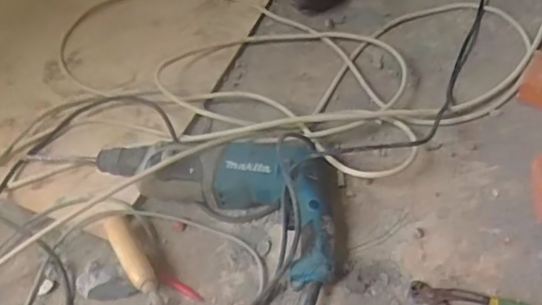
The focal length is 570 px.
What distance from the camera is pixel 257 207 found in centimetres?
82.5

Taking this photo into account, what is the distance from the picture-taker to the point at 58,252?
820 mm

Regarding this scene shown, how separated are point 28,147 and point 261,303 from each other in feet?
1.473

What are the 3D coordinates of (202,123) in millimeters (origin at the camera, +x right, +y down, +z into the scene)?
(-108, -46, 901)

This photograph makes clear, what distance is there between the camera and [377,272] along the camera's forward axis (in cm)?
75.2

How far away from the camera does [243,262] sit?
779 mm

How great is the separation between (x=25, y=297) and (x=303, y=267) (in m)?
0.386

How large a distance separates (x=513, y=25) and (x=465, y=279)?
1.625 ft

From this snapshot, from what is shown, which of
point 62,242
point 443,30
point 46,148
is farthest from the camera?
point 443,30

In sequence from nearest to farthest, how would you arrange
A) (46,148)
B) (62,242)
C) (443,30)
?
(62,242) < (46,148) < (443,30)

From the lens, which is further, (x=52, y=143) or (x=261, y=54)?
(x=261, y=54)

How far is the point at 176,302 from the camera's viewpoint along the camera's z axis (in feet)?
2.491

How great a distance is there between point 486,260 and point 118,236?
0.488 meters

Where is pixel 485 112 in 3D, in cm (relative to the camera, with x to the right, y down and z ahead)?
(33.6, -6.2, 88.3)

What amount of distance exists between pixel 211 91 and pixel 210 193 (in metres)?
0.231

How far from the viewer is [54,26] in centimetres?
111.1

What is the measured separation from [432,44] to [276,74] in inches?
11.04

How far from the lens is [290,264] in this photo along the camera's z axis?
725 millimetres

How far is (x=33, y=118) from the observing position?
96.7cm

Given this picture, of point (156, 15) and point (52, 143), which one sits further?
point (156, 15)

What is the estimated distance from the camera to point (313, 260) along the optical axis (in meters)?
0.722

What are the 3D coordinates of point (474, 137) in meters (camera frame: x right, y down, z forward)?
(0.311, -0.023, 0.864)
